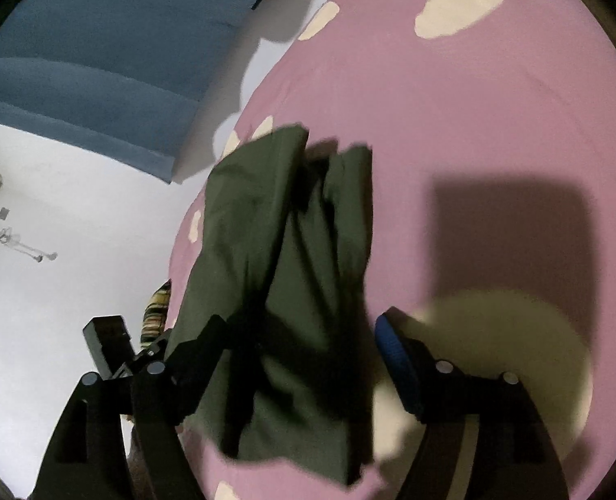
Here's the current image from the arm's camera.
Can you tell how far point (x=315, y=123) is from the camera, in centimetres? 23.4
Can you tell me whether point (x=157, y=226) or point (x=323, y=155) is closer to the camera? point (x=323, y=155)
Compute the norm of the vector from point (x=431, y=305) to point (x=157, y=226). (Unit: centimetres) 146.2
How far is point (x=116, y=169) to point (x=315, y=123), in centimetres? 109.4
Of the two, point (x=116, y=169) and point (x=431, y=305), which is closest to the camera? point (x=431, y=305)
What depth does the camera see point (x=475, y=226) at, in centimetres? 8.5
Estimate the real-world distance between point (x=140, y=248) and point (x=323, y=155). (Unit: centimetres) 145.2
